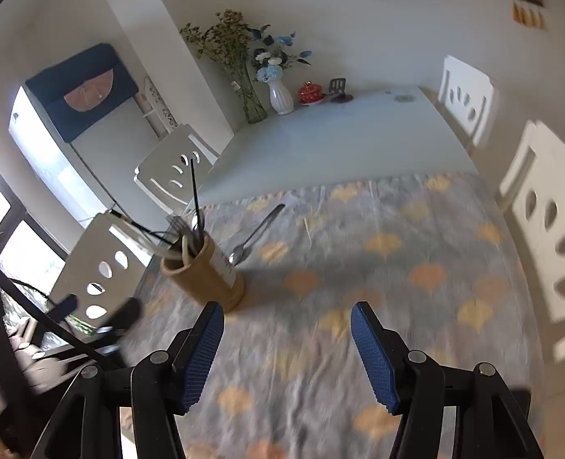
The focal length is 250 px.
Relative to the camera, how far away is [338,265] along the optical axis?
395 millimetres

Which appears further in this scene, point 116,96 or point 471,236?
point 116,96

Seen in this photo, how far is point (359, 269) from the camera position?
0.376 m

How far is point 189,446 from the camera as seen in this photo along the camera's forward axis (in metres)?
0.252

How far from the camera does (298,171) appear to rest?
0.637m

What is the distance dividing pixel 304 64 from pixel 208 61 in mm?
390

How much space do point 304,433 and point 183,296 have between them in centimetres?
34.1

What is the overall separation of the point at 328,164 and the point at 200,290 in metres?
0.430

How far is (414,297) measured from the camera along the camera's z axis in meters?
0.309

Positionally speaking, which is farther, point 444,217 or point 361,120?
point 361,120

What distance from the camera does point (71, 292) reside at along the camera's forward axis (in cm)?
47.4

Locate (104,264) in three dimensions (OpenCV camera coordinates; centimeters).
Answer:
(-50.1, 9.3, 58.3)

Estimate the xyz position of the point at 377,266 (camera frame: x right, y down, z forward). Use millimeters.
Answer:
(146, 56, 366)

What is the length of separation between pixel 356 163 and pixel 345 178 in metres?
0.064

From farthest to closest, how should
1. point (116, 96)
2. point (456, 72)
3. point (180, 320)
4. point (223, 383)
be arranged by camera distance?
point (116, 96), point (456, 72), point (180, 320), point (223, 383)

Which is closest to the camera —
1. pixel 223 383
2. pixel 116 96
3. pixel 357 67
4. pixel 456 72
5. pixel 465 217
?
pixel 223 383

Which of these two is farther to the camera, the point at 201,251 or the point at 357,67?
the point at 357,67

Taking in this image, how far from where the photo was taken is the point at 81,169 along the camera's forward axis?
867 millimetres

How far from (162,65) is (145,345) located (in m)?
1.023

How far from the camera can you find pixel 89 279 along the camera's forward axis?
529 mm

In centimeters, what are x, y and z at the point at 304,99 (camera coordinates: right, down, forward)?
(9.1, -53.4, 94.4)

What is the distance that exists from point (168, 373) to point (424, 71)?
1.199 meters

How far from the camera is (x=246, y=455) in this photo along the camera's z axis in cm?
23.0
